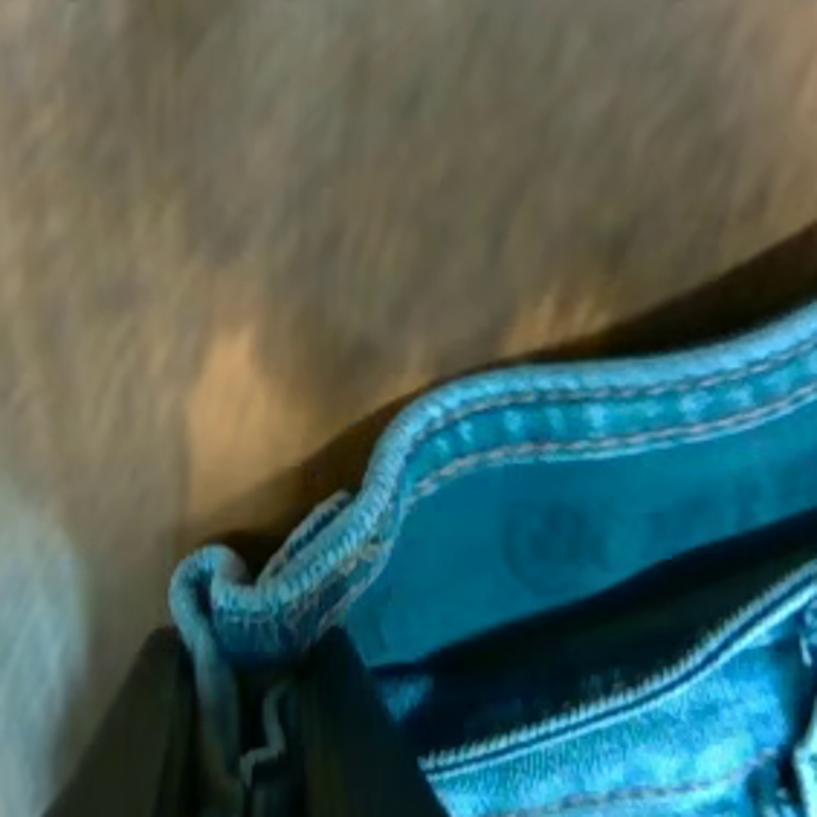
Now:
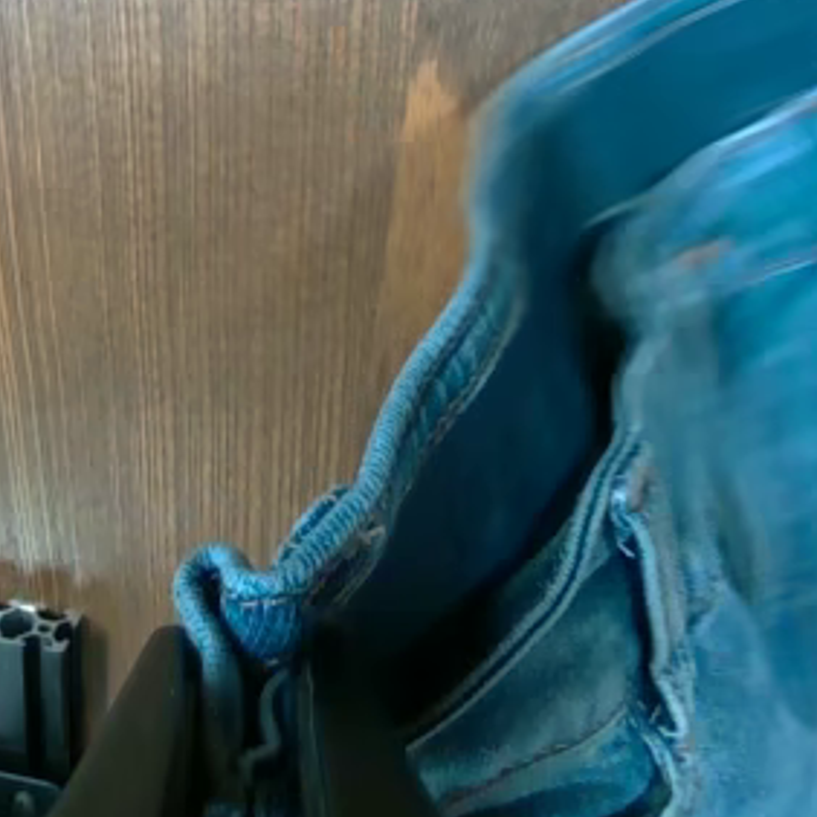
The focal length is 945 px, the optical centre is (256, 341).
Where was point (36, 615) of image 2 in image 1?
out of view
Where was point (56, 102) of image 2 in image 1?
out of view
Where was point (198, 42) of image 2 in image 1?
out of view
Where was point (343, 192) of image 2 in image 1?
[69, 640]
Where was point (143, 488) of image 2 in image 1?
out of view
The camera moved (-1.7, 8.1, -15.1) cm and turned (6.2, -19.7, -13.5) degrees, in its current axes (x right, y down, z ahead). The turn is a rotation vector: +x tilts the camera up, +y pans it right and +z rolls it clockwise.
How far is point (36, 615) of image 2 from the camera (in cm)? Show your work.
Same point in image 1: out of view, so can't triangulate
Depth ≈ 32.5 cm
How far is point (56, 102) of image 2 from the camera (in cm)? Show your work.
Same point in image 1: out of view, so can't triangulate
Depth ≈ 25.4 cm
